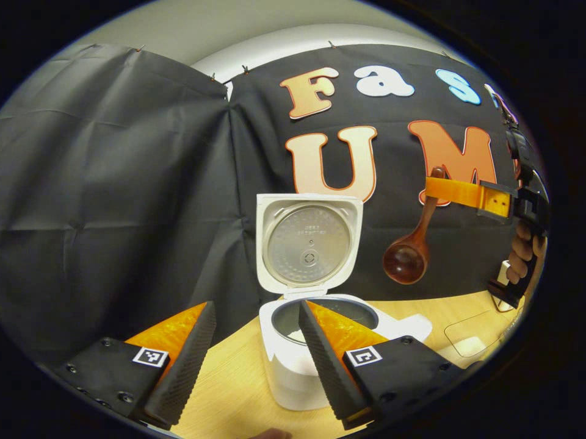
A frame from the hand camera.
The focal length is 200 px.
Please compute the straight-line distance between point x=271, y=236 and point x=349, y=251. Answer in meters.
The 3D distance between point x=271, y=236 and point x=349, y=251 comes to 0.197 m.
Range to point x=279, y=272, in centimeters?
The camera is separated from point x=279, y=272 by 42.8 cm.
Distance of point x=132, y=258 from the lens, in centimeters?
The estimated depth of point x=132, y=258 from the camera is 43.9 cm.
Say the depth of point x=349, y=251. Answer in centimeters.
The distance between the lens and point x=349, y=251 is 45.9 cm.
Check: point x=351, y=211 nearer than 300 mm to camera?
No.
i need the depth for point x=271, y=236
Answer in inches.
Looking through the camera, point x=271, y=236 is about 16.0 in away.
